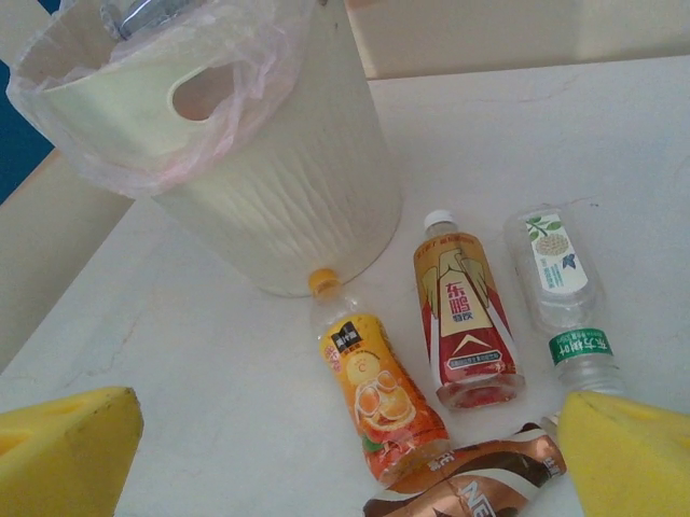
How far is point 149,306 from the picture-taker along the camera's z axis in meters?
0.569

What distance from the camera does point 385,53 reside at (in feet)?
2.080

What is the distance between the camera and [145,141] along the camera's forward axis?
10.98 inches

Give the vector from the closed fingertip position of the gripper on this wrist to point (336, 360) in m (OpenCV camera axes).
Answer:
(-0.006, 0.052, 0.261)

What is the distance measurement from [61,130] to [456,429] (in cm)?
36.8

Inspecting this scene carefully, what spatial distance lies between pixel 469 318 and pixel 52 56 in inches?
15.94

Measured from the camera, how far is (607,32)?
1.606 feet

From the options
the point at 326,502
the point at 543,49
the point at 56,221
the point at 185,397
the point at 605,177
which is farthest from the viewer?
the point at 56,221

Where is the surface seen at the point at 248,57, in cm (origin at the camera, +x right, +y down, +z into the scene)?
(-5.6, -11.9, 24.9)

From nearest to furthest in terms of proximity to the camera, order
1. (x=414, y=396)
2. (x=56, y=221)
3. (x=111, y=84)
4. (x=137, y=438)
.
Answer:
(x=137, y=438) < (x=111, y=84) < (x=414, y=396) < (x=56, y=221)

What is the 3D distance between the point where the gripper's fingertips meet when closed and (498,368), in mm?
233

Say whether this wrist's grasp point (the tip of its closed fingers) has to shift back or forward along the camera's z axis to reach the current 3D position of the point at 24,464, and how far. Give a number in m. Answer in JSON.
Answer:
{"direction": "back", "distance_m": 0.031}

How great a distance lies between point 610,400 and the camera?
84mm

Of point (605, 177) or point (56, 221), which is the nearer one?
point (605, 177)

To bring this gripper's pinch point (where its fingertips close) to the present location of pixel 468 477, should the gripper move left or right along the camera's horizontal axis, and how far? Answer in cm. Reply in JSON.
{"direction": "right", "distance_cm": 8.0}

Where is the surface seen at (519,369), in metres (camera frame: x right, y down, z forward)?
(0.125, 0.079, 0.298)

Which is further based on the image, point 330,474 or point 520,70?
point 520,70

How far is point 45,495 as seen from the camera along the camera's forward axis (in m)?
0.067

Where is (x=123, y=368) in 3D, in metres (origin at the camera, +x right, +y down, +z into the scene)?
(-0.272, 0.137, 0.522)

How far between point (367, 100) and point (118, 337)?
44.1 cm

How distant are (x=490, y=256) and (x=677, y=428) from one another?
359 millimetres

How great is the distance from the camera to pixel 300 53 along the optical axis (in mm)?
269

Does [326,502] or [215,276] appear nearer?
[326,502]

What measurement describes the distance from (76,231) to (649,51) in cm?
87.0

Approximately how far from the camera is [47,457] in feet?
0.220

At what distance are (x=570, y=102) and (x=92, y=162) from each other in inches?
19.62

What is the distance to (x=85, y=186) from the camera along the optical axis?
0.725 meters
